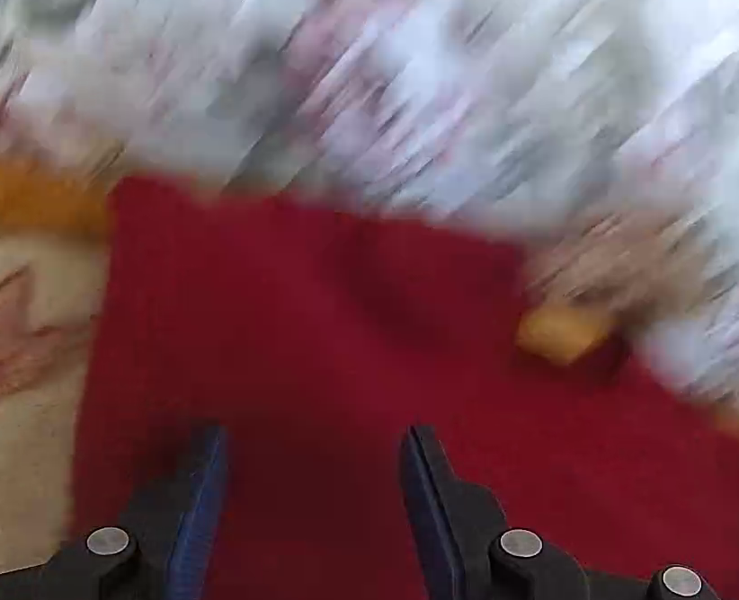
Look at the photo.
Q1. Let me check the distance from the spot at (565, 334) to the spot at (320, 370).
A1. 0.158m

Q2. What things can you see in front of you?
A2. A dark red cloth, a blurry patterned fabric behind it, a beige patterned surface, some orange-yellow patches and two gripper fingers.

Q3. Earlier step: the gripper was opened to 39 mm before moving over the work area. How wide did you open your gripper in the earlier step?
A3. 39 mm

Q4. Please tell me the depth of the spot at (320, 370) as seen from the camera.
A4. 0.176m

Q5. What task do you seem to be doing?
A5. Handling a piece of cloth

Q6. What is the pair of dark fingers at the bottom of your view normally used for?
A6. They are normally used for gripping and picking things up.

